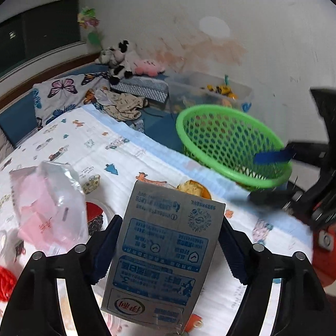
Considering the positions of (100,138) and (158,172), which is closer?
(158,172)

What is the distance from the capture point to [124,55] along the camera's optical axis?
961 mm

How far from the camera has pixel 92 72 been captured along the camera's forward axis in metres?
0.980

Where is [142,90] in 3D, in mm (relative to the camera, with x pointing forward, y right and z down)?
(992, -177, -530)

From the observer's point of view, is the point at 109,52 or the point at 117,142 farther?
the point at 109,52

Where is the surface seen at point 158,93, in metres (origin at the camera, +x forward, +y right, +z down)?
(0.925, -0.062, -0.472)

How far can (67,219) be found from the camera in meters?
0.130

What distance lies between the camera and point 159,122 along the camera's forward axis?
898 mm

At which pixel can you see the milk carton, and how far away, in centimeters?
(163, 256), 8.6 centimeters

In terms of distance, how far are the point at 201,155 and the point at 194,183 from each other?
0.058m

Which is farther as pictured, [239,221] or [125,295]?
[239,221]

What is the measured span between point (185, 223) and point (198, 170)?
6.16 inches

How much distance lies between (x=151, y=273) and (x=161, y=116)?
3.129 ft

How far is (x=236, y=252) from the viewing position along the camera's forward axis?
74mm

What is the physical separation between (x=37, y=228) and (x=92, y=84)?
3.692 ft

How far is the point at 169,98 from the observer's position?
910 mm

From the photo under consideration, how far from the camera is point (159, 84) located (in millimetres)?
911

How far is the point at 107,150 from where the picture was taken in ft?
0.921
